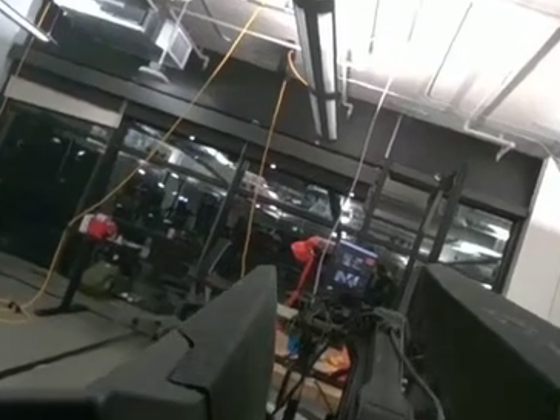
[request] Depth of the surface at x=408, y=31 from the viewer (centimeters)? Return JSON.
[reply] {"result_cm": 373.1}
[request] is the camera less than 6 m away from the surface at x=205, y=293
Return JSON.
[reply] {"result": true}
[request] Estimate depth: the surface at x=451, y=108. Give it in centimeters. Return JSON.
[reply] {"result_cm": 466.8}
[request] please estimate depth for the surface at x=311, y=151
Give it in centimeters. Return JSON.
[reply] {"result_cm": 507.5}
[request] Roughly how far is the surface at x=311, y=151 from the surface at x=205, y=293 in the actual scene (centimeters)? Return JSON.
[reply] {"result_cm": 174.7}
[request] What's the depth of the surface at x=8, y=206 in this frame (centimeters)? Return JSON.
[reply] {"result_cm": 523.9}
